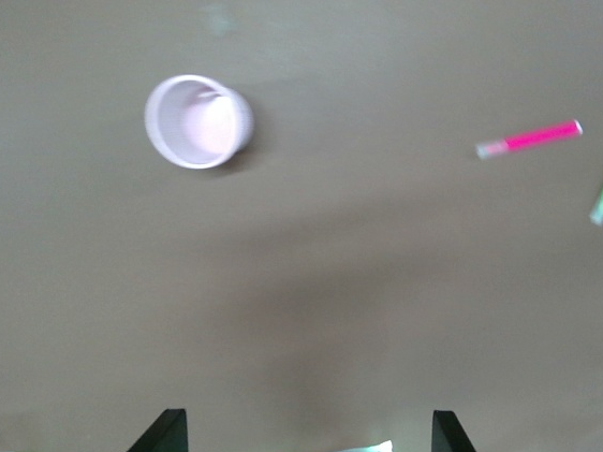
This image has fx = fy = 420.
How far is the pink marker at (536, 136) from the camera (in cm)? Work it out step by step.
True size ≈ 13.6 cm
Endpoints: (476, 152), (580, 126)
Size in the image = √((580 − 476)² + (152 − 126)²) = 107 px
Distance = focal length × true size / size in the image = 420 × 13.6 / 107 = 53.4 cm
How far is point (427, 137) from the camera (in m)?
0.517
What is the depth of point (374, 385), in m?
0.639
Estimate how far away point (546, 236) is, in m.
0.570
